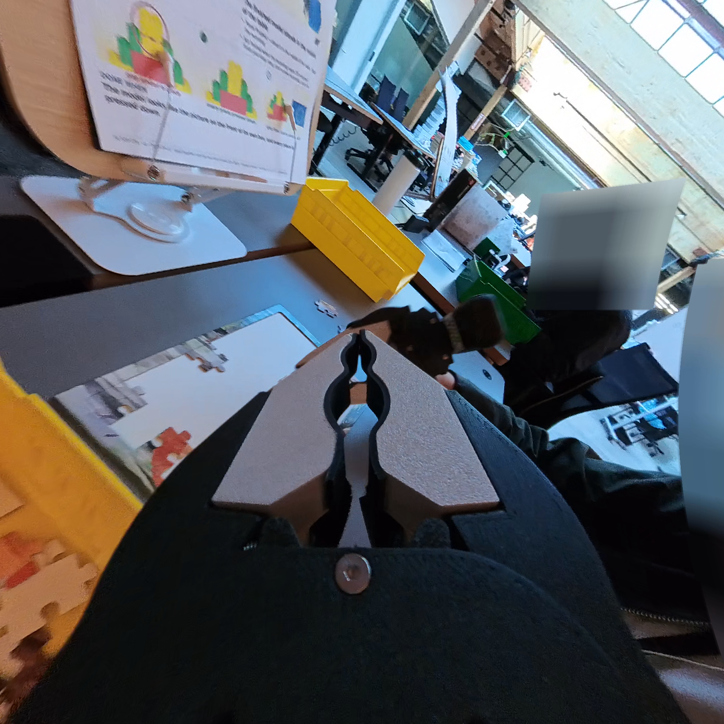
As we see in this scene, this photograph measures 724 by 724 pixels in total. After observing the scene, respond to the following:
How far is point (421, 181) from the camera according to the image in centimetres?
462.3

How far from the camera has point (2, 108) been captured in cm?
127.9

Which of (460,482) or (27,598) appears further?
(27,598)

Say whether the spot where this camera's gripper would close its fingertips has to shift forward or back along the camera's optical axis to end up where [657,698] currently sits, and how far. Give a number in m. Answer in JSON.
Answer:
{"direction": "back", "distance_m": 0.112}

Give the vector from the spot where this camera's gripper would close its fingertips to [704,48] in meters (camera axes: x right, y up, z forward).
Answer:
(4.626, 4.224, 3.949)

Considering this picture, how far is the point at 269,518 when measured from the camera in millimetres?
63

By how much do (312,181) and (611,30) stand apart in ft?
21.450

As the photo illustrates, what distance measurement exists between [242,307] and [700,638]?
616mm

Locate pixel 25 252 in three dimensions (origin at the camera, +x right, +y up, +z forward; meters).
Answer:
(-0.341, 0.111, 0.308)

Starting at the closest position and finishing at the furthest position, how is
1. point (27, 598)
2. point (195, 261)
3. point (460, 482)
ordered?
1. point (460, 482)
2. point (27, 598)
3. point (195, 261)

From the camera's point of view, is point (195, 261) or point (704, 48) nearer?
point (195, 261)

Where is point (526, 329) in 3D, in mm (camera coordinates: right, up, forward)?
(546, 110, 1009)

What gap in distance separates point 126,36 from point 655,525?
694 mm

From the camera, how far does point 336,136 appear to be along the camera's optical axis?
4.206 metres

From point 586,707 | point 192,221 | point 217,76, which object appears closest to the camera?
point 586,707

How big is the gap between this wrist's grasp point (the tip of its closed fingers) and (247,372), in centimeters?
26.8

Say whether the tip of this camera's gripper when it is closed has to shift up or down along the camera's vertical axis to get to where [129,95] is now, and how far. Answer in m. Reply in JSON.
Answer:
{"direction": "up", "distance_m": 0.203}

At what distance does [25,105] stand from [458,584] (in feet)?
1.187

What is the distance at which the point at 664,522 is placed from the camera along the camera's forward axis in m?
0.352

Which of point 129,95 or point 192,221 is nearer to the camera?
point 129,95

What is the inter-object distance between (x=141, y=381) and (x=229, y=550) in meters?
0.310

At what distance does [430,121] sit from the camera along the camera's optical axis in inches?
192.54

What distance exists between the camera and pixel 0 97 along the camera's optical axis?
21.3 cm

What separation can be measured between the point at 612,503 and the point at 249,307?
556mm

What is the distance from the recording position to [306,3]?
13.38 inches

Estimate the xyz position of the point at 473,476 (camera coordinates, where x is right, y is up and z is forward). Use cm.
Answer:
(2.6, -2.6, 7.0)

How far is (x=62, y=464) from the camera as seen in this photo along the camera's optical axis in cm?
17.3
